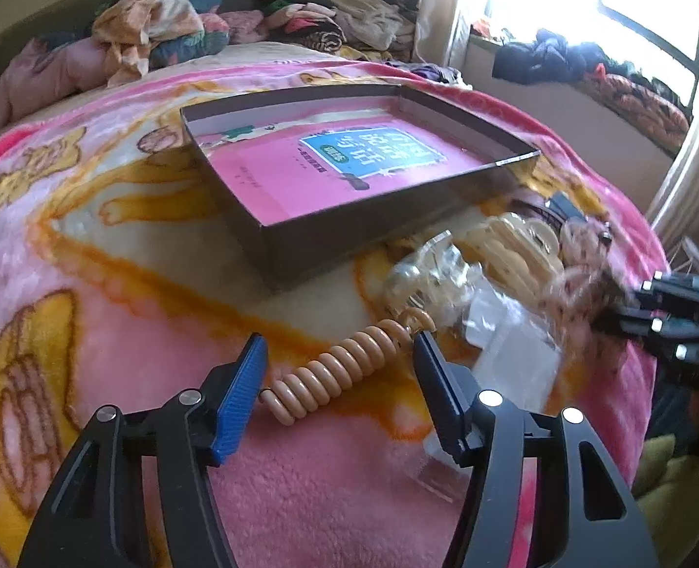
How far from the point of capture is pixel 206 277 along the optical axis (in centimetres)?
14.4

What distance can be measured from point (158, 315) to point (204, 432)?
0.270ft

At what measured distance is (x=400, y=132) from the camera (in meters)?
0.300

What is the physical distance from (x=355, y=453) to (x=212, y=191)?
165 millimetres

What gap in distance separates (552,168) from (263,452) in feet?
1.585

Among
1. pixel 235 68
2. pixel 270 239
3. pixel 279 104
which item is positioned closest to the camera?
pixel 270 239

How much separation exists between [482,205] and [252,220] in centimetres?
18.9

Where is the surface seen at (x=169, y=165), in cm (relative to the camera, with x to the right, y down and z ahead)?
(-15.6, -10.1, 21.2)

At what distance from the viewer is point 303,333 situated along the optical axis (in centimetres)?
13.1

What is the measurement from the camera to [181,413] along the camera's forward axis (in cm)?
6.4

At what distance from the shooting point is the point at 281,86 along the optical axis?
1.377 ft

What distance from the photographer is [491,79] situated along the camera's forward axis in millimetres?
1332

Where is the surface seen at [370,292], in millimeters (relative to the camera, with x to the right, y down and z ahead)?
(11, 4, 150)

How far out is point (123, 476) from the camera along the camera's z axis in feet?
0.151

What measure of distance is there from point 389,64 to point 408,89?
138.4 cm

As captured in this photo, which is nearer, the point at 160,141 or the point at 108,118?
the point at 160,141

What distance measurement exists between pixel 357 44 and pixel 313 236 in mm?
1760

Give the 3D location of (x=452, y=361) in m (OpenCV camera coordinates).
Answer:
(0.048, 0.037, 0.132)

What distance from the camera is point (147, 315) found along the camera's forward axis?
12.1cm

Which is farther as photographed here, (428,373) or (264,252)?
(264,252)

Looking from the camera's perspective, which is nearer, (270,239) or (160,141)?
(270,239)

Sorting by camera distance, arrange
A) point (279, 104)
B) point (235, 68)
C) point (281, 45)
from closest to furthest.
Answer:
1. point (279, 104)
2. point (235, 68)
3. point (281, 45)

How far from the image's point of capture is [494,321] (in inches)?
5.41
